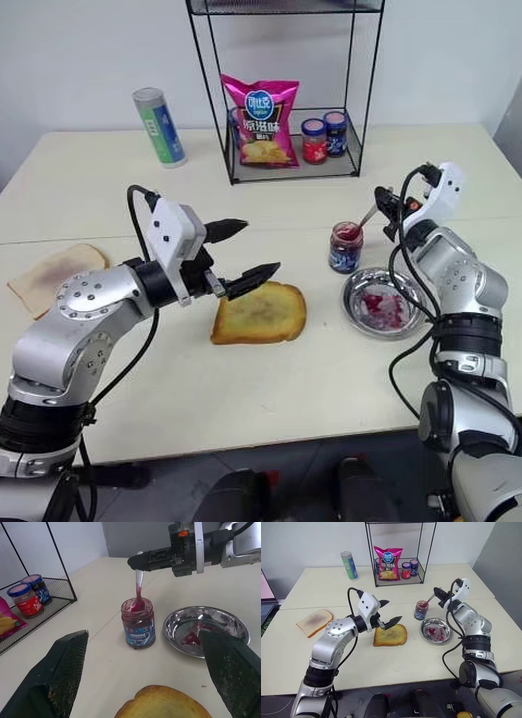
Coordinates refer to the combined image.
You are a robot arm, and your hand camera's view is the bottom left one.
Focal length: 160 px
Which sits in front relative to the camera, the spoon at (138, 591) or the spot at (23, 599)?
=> The spoon at (138, 591).
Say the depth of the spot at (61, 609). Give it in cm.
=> Roughly 45.0 cm.
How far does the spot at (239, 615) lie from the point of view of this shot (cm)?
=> Roughly 32.4 cm.
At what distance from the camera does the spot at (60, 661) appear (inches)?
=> Roughly 2.5 in.
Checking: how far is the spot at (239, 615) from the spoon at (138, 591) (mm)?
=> Roughly 224 mm.
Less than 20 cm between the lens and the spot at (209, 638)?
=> Yes.
